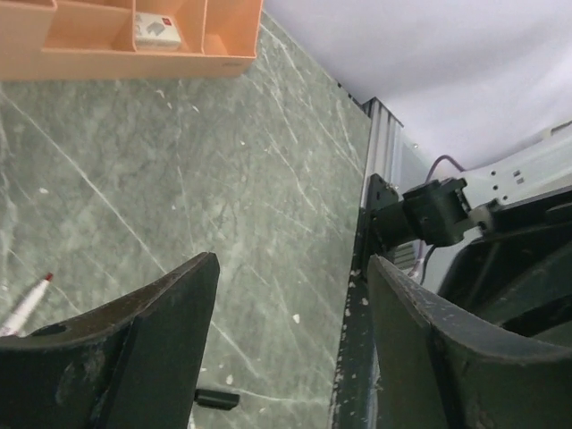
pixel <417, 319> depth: 8.3 cm
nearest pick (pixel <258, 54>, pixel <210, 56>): pixel <210, 56>
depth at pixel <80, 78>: 36.3 cm
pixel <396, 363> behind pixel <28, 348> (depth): 4.5 cm
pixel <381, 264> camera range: 12.5 cm
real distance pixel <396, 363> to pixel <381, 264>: 3.5 cm
